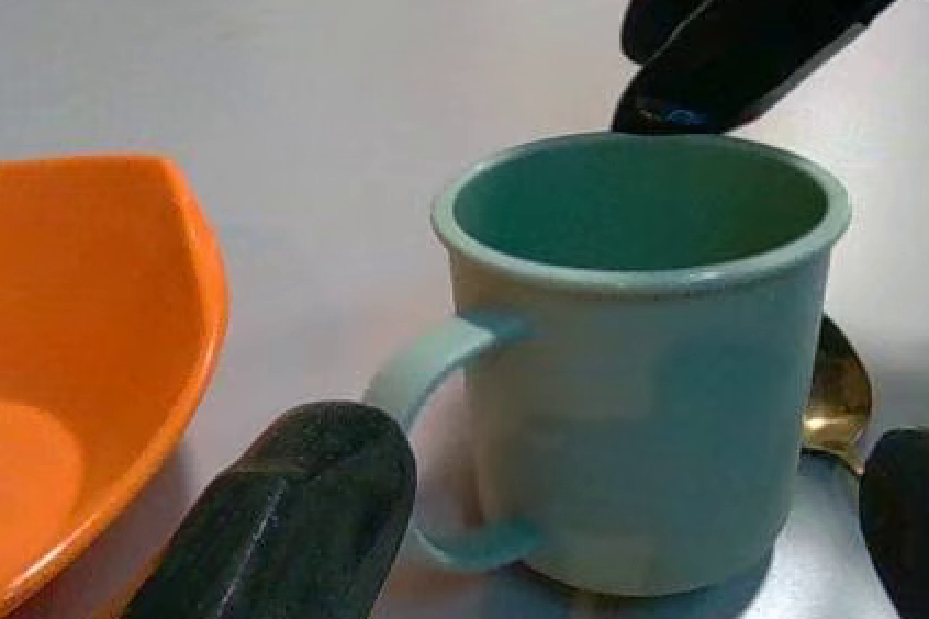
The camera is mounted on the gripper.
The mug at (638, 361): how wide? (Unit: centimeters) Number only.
7.7
